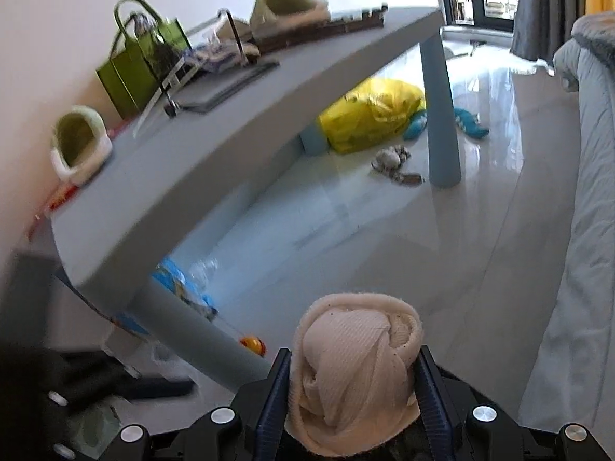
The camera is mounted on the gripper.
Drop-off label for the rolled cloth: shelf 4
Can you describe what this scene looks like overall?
A gripper holds a bundled, cream-pink cloth in a room with a shiny tiled floor. A table with assorted items on top stands to the left, and pale bedding hangs at the right edge. Several things lie on the floor, including a bright plastic bag.
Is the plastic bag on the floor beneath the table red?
No, the plastic bag on the floor is yellow.
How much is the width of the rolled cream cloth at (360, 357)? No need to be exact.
around 4 cm
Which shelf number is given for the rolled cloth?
Shelf 4
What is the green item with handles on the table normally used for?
Carrying things
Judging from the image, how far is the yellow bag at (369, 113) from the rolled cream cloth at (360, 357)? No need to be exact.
around 94 cm
